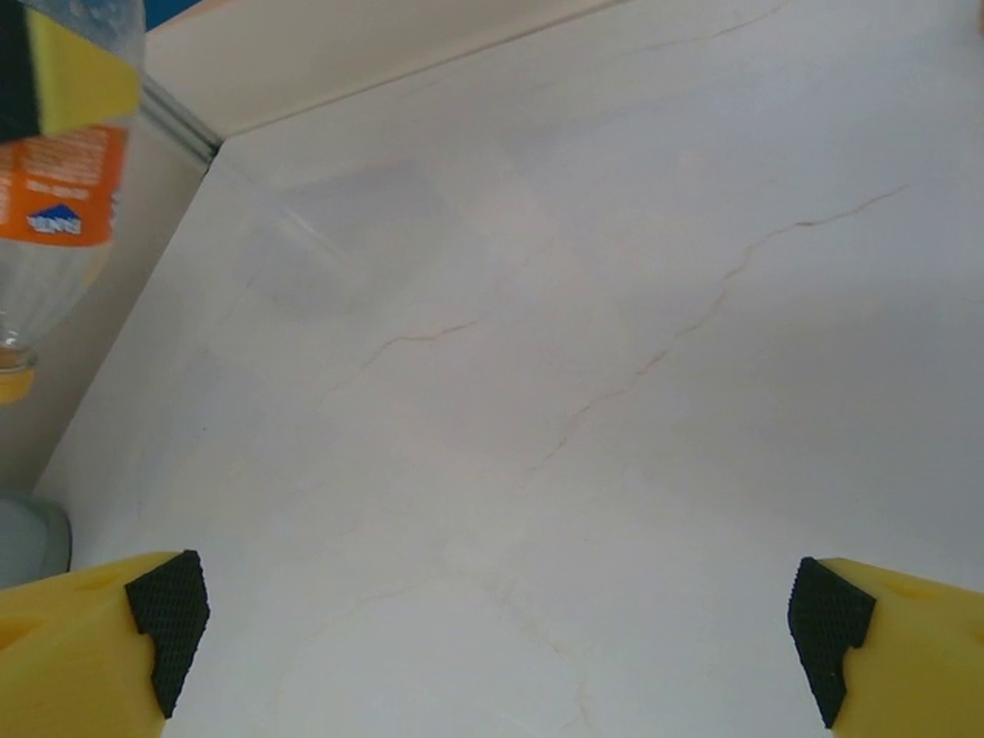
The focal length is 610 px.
With respect to the fingers, the orange-labelled bottle @ (54, 200) is located on the left.
In my own camera frame, to point at the orange-labelled bottle @ (54, 200) I have to go up.
Along the tool axis, the orange-labelled bottle @ (54, 200) sits beyond the tool tip by 16 centimeters.
